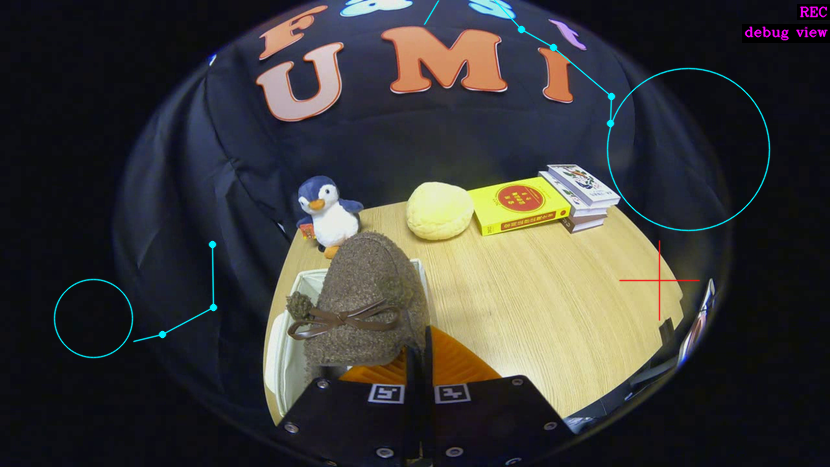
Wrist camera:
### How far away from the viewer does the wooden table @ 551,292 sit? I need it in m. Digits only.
0.37

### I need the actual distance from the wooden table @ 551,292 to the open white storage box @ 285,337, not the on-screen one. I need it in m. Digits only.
0.47

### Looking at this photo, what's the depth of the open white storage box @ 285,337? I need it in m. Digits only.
0.20

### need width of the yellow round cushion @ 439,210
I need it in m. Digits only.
0.15

